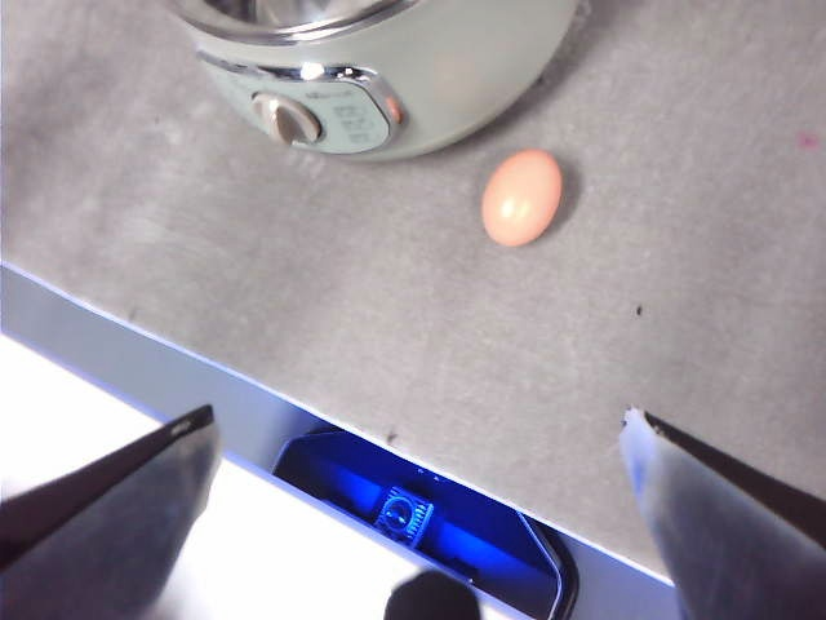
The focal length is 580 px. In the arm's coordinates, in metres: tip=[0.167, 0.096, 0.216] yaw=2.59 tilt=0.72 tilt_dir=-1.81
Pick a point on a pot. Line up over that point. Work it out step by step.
Pot: at (413, 66)
Spot straight below the gripper: (514, 464)
Gap right in the picture: about -0.033 m
Gap up in the picture: about 0.186 m
Picture right, in the arm's axes = (cos(yaw), sin(yaw)) = (cos(2.59), sin(2.59)) = (-0.852, 0.524)
Picture up, in the arm's axes = (-sin(yaw), cos(yaw)) = (-0.524, -0.852)
Move = gap right * picture right + gap up * picture up = -0.033 * (-0.852, 0.524) + 0.186 * (-0.524, -0.852) = (-0.069, -0.176) m
Target = tip + move = (0.167, 0.096) + (-0.069, -0.176) = (0.098, -0.080) m
Length of the move = sqrt((-0.069)^2 + (-0.176)^2) = 0.189 m
Lined up before the move (within 0.02 m)? 0.189 >= 0.02, so no
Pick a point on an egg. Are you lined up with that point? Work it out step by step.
Egg: at (520, 199)
Spot straight below the gripper: (514, 464)
Gap right in the picture: about 0.012 m
Gap up in the picture: about 0.142 m
Picture right, in the arm's axes = (cos(yaw), sin(yaw)) = (cos(2.59), sin(2.59)) = (-0.852, 0.524)
Picture up, in the arm's axes = (-sin(yaw), cos(yaw)) = (-0.524, -0.852)
Move = gap right * picture right + gap up * picture up = 0.012 * (-0.852, 0.524) + 0.142 * (-0.524, -0.852) = (-0.085, -0.115) m
Target = tip + move = (0.167, 0.096) + (-0.085, -0.115) = (0.082, -0.019) m
Length of the move = sqrt((-0.085)^2 + (-0.115)^2) = 0.143 m
Lined up (within 0.02 m)? 0.143 >= 0.02, so no
